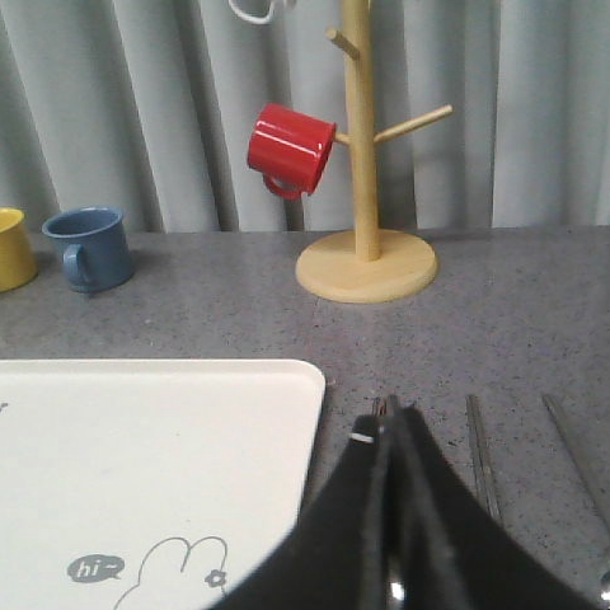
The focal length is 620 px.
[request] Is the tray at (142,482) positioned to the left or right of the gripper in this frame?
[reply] Left
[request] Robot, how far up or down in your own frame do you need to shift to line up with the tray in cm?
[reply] Down by 19.2 cm
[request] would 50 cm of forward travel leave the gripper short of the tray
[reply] No
